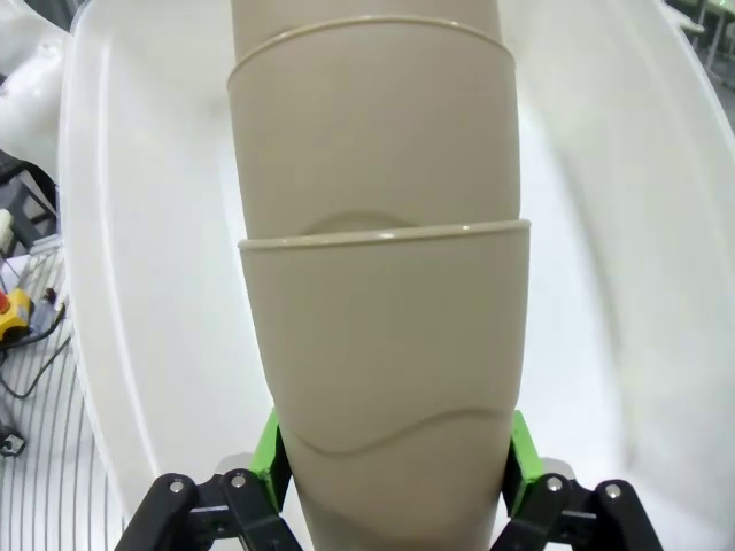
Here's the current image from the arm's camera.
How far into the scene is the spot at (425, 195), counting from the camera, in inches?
Depth: 3.0 in.
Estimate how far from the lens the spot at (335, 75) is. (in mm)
The depth is 71 mm.
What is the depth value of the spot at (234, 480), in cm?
The spot at (234, 480) sits about 10.2 cm away.
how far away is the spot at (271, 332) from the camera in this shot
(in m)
About 0.095 m.
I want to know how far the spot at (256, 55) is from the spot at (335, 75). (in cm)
~2.0 cm
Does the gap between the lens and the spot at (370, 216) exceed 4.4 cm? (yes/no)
yes
